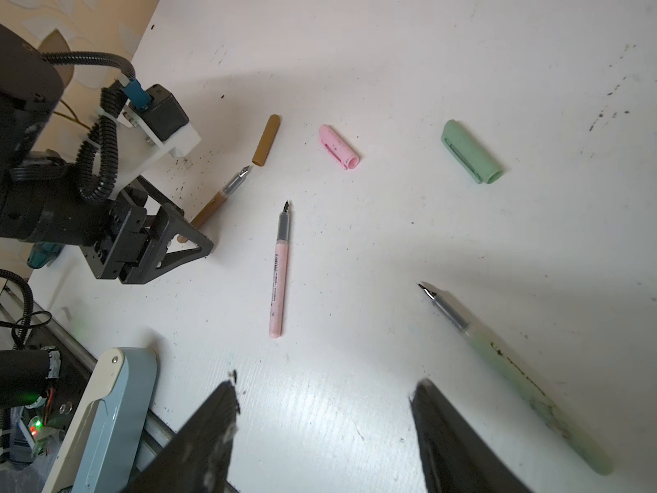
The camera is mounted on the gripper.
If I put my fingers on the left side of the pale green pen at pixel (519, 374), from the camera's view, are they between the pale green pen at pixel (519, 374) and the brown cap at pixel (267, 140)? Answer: Yes
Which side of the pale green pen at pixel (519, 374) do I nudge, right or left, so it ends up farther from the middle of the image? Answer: Left
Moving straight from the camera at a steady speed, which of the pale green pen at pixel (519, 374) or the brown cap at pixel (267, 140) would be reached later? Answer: The brown cap
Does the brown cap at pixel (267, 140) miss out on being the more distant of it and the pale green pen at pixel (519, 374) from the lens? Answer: No
